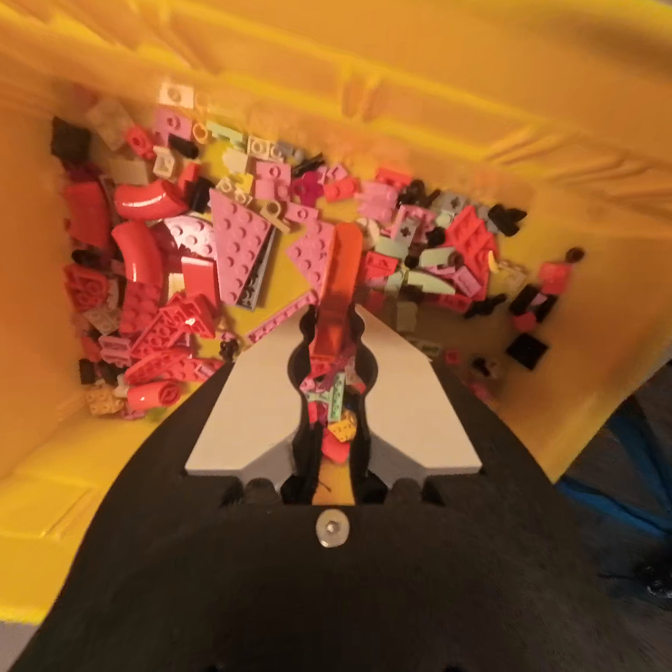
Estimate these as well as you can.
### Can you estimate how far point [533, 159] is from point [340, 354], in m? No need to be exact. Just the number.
0.11

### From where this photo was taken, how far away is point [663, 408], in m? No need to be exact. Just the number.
0.95

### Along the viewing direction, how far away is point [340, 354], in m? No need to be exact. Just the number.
0.16

